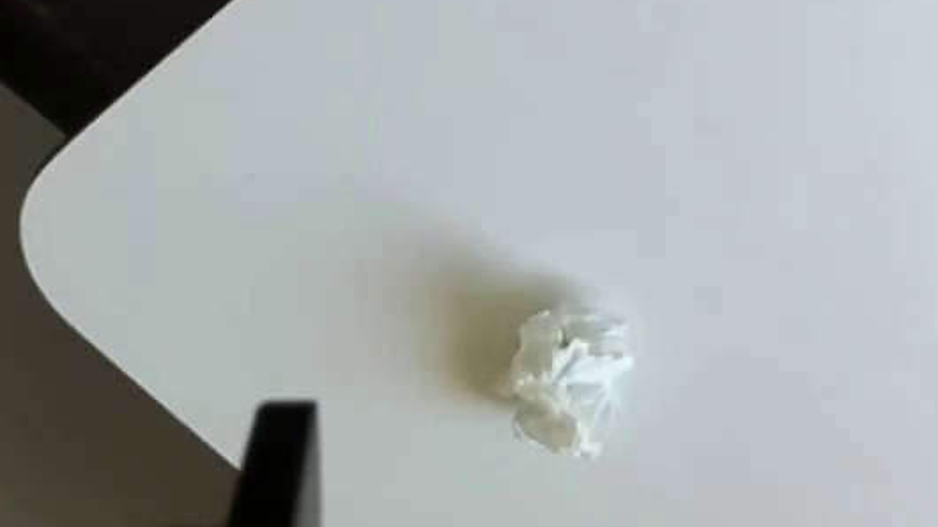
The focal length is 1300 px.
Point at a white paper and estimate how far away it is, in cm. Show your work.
Pixel: (572, 359)
Edges: (543, 444), (589, 310)
Size in pixels = √((589 − 543)² + (444 − 310)²) = 142 px
Real size ≈ 4.4 cm
Distance from the camera = focal length × real size / size in pixels = 1300 × 4.4 / 142 = 40.3 cm
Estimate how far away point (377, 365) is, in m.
0.41
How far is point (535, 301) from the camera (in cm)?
39.9
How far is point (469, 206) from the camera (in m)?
0.38
